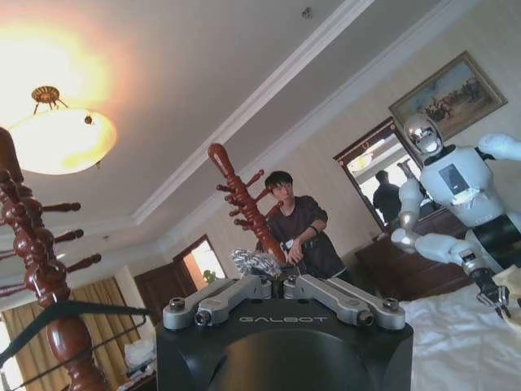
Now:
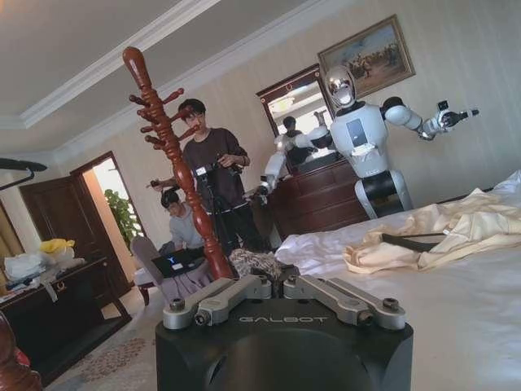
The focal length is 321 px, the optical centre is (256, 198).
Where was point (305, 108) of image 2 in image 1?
[386, 161]
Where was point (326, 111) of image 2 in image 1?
[409, 160]
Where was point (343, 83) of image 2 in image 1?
[424, 131]
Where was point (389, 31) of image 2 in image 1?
[463, 68]
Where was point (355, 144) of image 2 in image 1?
[454, 191]
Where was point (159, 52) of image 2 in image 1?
[240, 137]
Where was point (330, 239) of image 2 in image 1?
[448, 304]
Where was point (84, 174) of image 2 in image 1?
[184, 259]
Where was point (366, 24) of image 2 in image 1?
[435, 68]
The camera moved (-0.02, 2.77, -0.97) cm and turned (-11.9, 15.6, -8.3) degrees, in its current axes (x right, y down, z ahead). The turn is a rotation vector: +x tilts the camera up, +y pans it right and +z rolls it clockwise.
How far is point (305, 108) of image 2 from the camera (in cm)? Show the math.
Match in image 1: (386, 161)
Lens distortion: small
With the camera's turn undone = (386, 161) rotated by (11.9, -15.6, 8.3) degrees = (304, 109)
Parallax in x = 304 - 305 = -1 px, too small to triangulate
Estimated depth ~ 351.7 cm
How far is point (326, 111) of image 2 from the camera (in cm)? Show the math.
Match in image 1: (409, 160)
Lens distortion: small
With the camera's turn undone = (409, 160) rotated by (11.9, -15.6, 8.3) degrees = (324, 112)
Parallax in x = 324 - 326 = -2 px, too small to triangulate
Estimated depth ~ 346.2 cm
